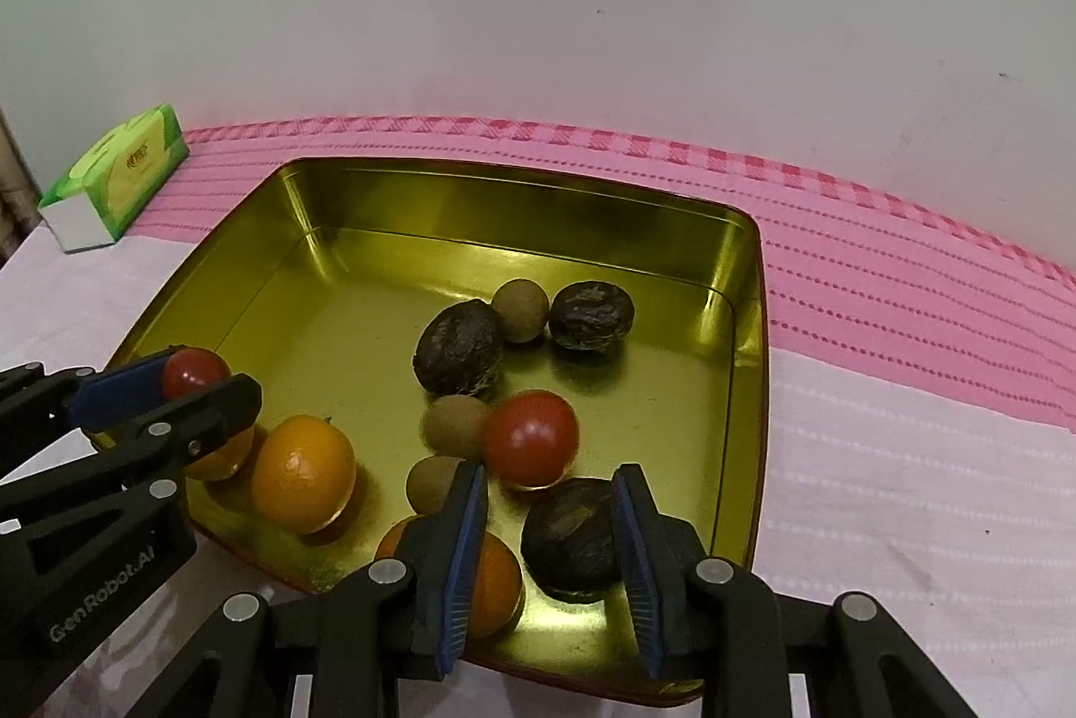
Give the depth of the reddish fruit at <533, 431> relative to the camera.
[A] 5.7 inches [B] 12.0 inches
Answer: [A] 5.7 inches
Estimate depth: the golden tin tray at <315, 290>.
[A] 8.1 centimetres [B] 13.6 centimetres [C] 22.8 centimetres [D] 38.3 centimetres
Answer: [C] 22.8 centimetres
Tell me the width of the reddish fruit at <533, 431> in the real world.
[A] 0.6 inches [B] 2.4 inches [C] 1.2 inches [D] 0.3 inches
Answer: [C] 1.2 inches
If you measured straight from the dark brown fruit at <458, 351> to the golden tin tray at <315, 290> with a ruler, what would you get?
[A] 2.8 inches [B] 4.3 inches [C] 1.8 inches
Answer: [B] 4.3 inches
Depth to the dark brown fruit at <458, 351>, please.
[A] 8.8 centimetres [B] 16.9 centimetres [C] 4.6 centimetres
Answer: [B] 16.9 centimetres
